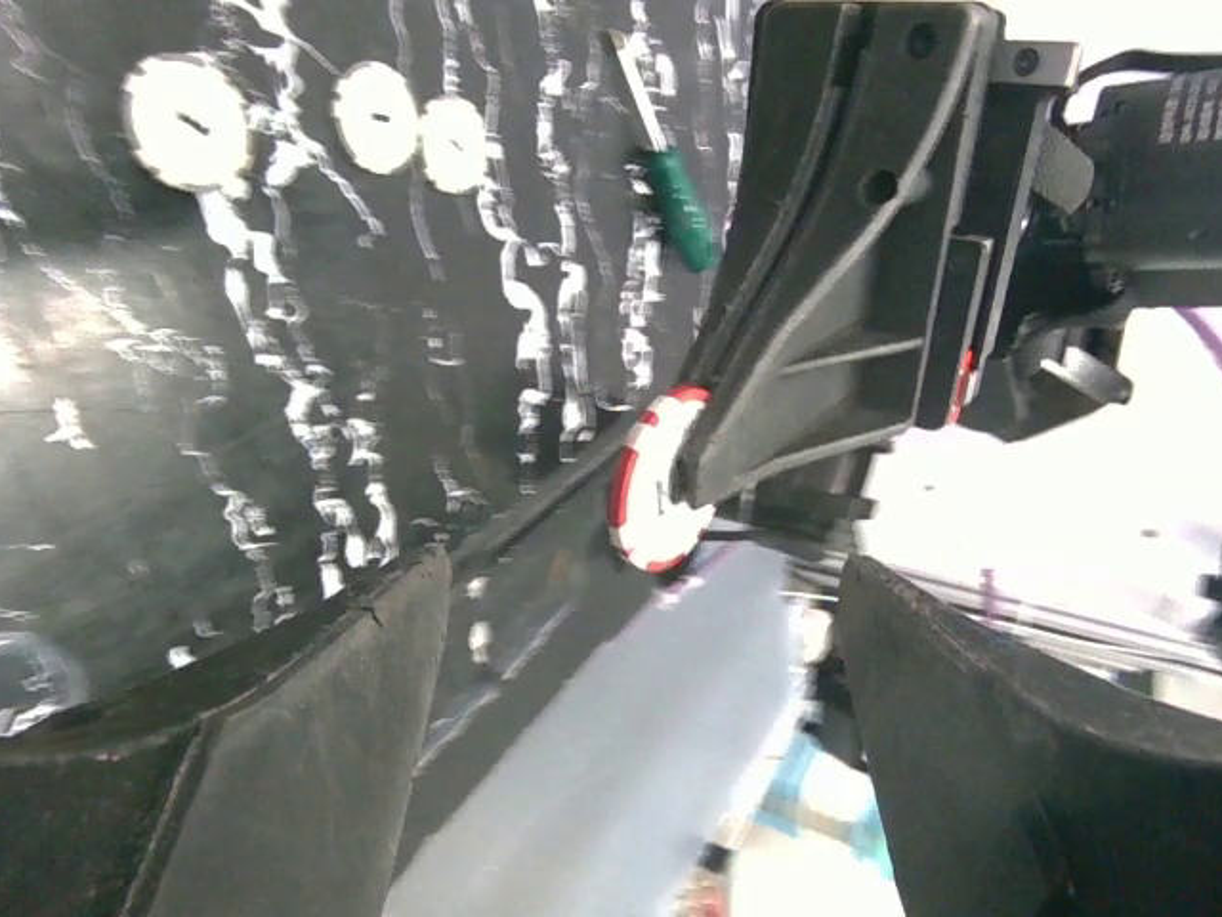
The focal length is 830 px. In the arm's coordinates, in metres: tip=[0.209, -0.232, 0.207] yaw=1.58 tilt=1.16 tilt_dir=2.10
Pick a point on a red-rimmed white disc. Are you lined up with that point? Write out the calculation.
Red-rimmed white disc: pixel (659, 507)
Going straight down, the gripper lands at: (31, 406)
Gap right in the picture ~ 0.021 m
Gap up in the picture ~ 0.002 m
Picture right, in the arm's axes = (cos(yaw), sin(yaw)) = (cos(1.58), sin(1.58)) = (-0.009, 1.000)
Picture up, in the arm's axes = (-sin(yaw), cos(yaw)) = (-1.000, -0.009)
Move = gap right * picture right + gap up * picture up = 0.021 * (-0.009, 1.000) + 0.002 * (-1.000, -0.009) = (-0.002, 0.021) m
Target = tip + move = (0.209, -0.232) + (-0.002, 0.021) = (0.207, -0.211) m
Distance to move = sqrt((-0.002)**2 + 0.021**2) = 0.021 m
Lined up (within 0.02 m)? 0.021 >= 0.02, so no
